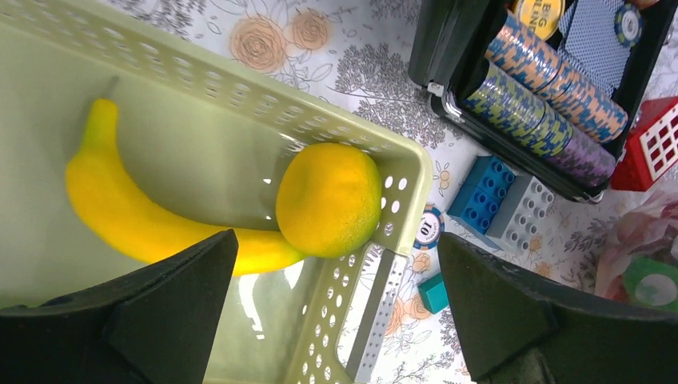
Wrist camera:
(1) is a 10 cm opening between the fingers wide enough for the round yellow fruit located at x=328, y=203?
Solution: Yes
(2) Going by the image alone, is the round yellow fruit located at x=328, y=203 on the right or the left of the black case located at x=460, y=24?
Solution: Left
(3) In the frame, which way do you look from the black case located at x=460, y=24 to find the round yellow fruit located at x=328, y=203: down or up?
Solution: Down
